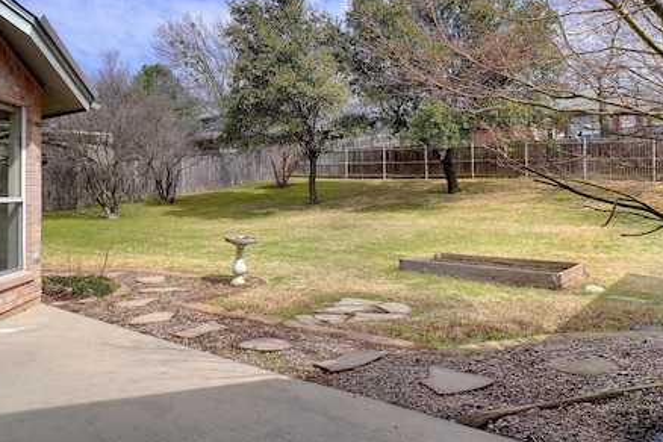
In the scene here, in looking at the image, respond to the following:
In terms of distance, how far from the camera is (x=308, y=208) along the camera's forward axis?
19.6 metres

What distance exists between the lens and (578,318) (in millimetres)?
5749

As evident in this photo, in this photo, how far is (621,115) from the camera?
10.9 ft

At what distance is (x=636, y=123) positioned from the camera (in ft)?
11.5

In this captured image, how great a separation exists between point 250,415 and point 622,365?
9.24 feet

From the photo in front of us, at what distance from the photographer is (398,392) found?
369cm

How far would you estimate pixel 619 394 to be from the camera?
357 cm

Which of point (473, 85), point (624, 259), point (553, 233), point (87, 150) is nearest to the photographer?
point (473, 85)

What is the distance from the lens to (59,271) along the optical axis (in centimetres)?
848

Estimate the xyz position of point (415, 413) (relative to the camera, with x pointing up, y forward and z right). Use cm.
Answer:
(-116, 333, 50)

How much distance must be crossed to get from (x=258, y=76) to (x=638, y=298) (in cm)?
1419

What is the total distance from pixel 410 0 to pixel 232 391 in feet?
9.25

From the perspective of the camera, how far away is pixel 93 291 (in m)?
6.91

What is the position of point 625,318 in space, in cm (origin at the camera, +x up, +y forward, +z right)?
(-101, 578, 304)

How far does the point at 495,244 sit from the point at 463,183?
10533mm

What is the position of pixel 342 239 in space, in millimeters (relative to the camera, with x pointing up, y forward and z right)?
(-431, 12648, 252)

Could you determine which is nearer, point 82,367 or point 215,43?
point 82,367

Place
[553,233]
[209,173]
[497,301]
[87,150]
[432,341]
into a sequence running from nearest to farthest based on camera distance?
[432,341], [497,301], [553,233], [87,150], [209,173]

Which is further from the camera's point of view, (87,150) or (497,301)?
(87,150)

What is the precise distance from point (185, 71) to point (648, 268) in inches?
1064

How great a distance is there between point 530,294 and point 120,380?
5.09 meters

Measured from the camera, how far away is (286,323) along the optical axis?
5.51 meters

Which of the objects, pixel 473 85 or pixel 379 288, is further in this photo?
pixel 379 288
